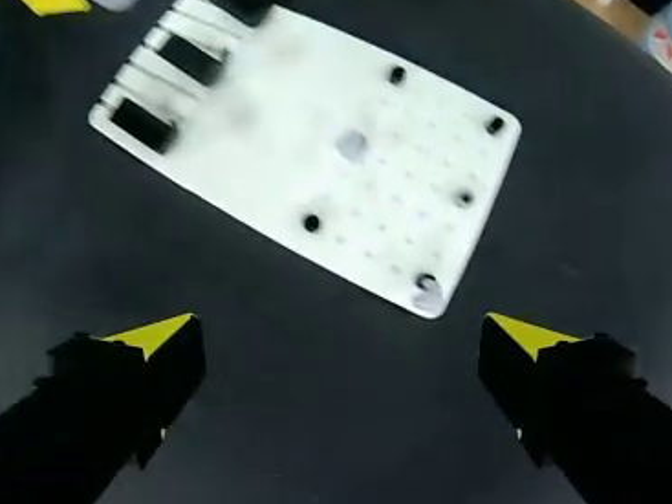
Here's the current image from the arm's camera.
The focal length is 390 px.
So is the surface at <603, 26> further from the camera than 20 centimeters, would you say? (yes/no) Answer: Yes.
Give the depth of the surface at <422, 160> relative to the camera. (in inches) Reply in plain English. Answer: The estimated depth of the surface at <422, 160> from the camera is 9.8 inches.
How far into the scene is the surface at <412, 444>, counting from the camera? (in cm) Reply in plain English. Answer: From where the picture was taken, the surface at <412, 444> is about 24.1 centimeters away.
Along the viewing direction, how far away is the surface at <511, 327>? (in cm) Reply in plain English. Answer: From the lens, the surface at <511, 327> is about 9.2 centimeters away.
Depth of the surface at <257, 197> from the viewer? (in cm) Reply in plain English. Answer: From the lens, the surface at <257, 197> is about 24.6 centimeters away.
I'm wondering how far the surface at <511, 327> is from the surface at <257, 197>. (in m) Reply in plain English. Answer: The estimated distance from the surface at <511, 327> to the surface at <257, 197> is 0.189 meters.
